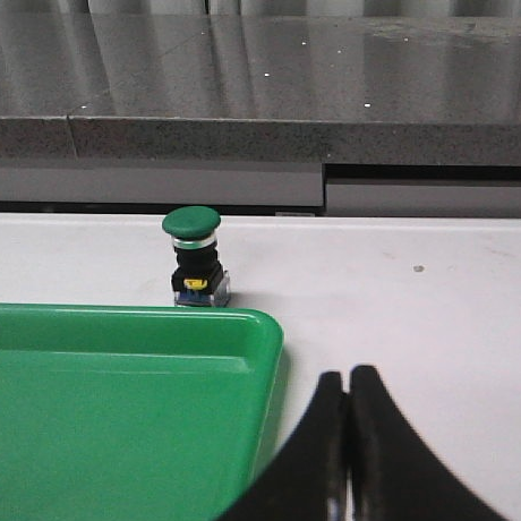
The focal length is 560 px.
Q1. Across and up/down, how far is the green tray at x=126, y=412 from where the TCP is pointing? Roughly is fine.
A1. Left by 131 mm and down by 129 mm.

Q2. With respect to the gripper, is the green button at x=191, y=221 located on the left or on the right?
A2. Left.

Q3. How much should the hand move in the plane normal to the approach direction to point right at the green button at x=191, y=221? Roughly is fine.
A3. Left by 106 mm and down by 37 mm.

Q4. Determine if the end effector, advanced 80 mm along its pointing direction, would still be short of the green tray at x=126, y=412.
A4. Yes.

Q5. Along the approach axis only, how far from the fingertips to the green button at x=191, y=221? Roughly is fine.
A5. 261 mm.

